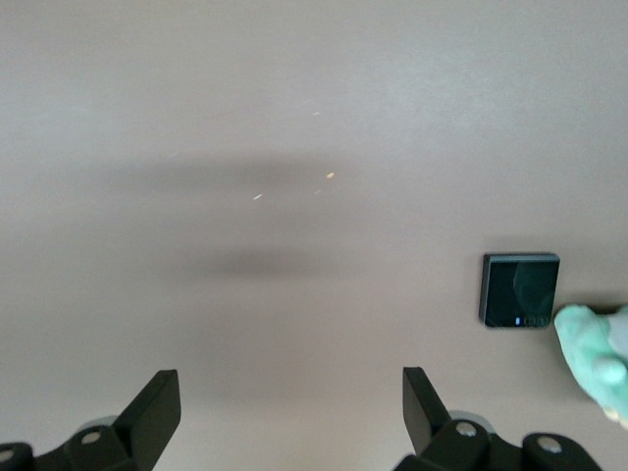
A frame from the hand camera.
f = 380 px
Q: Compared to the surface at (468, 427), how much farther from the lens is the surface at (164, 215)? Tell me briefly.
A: Around 30.9 centimeters deeper.
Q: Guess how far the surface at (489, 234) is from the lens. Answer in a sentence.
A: The camera is 39.7 centimeters from the surface at (489, 234).
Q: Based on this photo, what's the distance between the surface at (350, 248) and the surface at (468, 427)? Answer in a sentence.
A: My estimate is 31.0 centimeters.
